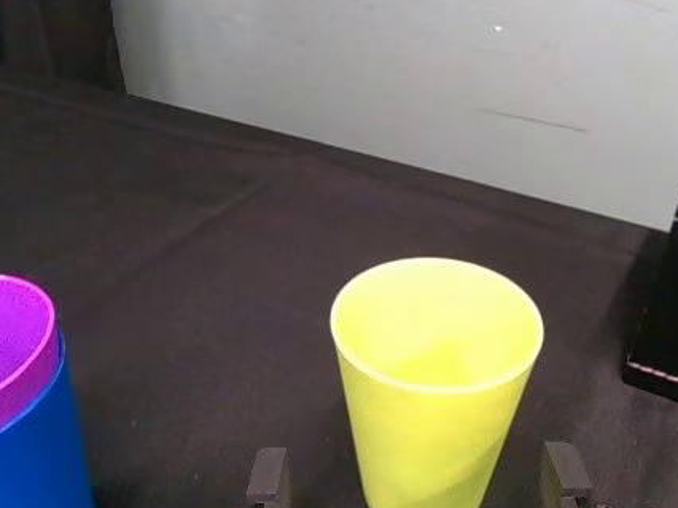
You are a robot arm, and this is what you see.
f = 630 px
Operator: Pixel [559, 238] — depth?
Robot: about 37.6cm
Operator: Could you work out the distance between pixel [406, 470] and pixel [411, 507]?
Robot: about 2.2cm
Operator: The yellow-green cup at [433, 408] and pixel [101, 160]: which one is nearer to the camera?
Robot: the yellow-green cup at [433, 408]
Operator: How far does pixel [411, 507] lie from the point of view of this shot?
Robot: about 20.1cm
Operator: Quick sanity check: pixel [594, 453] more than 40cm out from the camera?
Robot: no
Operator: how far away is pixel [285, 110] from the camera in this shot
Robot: about 85.6cm
